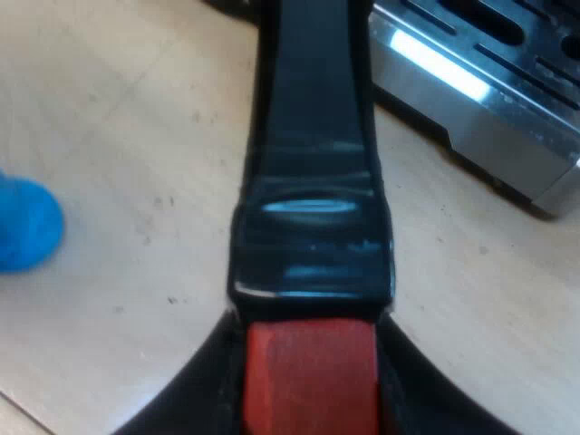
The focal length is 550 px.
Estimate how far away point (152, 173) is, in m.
0.311
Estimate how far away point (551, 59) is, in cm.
30.9
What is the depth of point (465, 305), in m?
0.315
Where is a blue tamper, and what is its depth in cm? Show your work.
Pixel: (26, 222)
Endpoints: (32, 181), (32, 268)
Apparent span = 268 - 181 = 87 px
Physical span ≈ 4.5 cm
Distance from the camera = focal length · physical span / apparent span = 550 · 4.5 / 87 = 28.4 cm
